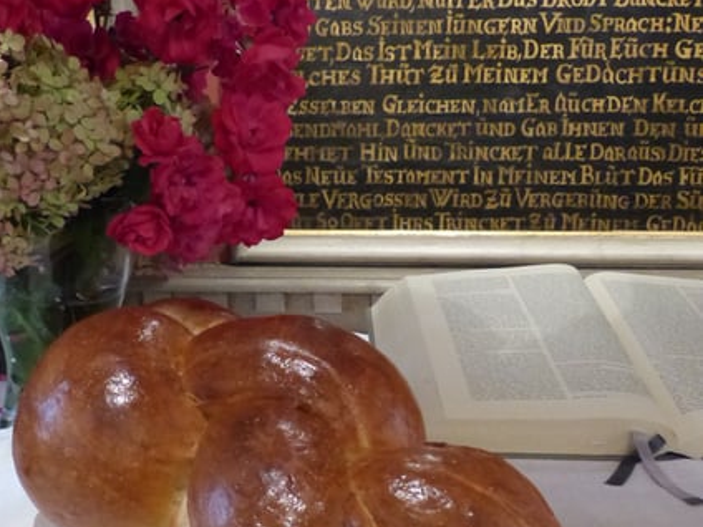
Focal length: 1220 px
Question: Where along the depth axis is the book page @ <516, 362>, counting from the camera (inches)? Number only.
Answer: 34.5

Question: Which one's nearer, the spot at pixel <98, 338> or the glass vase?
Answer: spot at pixel <98, 338>

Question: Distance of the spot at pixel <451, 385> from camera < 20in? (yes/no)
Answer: no

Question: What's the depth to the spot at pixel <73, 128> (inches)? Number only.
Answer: 26.4

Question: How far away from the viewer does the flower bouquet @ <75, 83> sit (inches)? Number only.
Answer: 26.6

